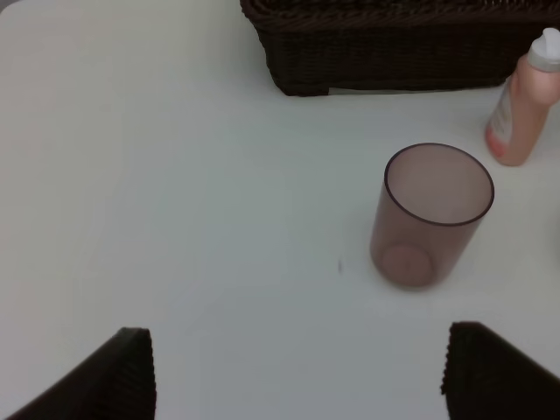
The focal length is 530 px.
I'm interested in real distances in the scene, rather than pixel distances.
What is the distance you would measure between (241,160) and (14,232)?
0.195 m

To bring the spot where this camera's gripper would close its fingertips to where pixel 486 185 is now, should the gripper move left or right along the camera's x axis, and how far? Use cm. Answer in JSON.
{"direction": "right", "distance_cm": 12.5}

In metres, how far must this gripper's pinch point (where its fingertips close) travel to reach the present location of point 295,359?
0.258

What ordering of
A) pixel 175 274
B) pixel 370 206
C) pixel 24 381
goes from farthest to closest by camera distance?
pixel 370 206, pixel 175 274, pixel 24 381

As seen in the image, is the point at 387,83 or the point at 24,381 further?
the point at 387,83

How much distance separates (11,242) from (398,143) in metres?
0.341

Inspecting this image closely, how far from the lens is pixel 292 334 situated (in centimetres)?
38.2

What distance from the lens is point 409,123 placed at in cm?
51.0

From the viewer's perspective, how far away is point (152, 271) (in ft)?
1.348

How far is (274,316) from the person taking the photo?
39.0 cm

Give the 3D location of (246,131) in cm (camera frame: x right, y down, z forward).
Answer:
(-3.6, -7.8, 50.0)

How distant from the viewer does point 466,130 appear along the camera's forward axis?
1.657 feet

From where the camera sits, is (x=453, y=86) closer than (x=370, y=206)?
No

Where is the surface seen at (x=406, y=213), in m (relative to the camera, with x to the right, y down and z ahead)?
(0.075, -0.001, 0.326)

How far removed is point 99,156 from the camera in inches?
18.88

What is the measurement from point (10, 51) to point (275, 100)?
287 millimetres

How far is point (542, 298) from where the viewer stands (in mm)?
401

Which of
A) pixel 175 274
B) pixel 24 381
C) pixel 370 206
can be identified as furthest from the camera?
pixel 370 206

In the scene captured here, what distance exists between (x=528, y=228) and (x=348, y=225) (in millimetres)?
147

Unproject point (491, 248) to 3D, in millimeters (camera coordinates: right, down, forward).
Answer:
(165, 27, 427)

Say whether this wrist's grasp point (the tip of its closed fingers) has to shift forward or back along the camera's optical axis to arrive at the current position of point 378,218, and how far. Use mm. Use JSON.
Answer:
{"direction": "forward", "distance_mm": 245}

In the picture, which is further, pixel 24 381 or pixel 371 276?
pixel 371 276

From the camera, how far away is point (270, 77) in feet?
1.789

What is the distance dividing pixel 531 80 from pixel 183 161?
0.968 ft

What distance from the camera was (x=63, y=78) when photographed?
0.539m

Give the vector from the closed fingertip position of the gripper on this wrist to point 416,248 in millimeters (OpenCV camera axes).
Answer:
(83, -8, 224)

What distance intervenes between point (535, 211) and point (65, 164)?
0.407m
